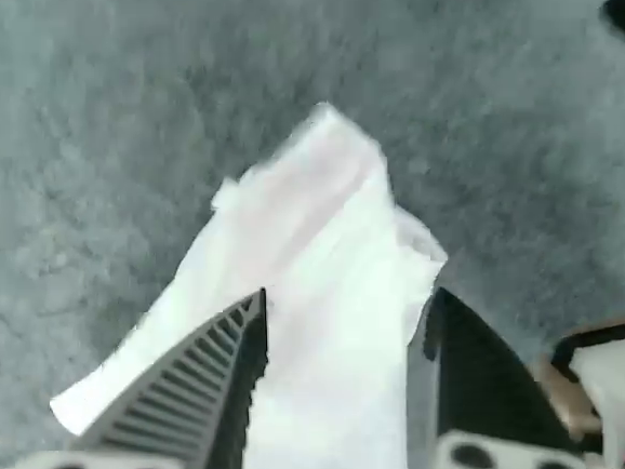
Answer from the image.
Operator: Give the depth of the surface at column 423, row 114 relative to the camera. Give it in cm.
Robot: 17.9 cm
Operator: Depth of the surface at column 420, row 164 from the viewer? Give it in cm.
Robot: 18.4 cm
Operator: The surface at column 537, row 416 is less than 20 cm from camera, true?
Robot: yes
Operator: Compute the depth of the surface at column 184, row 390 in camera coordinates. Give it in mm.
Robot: 92 mm
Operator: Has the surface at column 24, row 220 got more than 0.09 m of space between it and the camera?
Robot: yes
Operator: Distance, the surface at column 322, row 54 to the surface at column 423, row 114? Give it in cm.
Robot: 4.2 cm
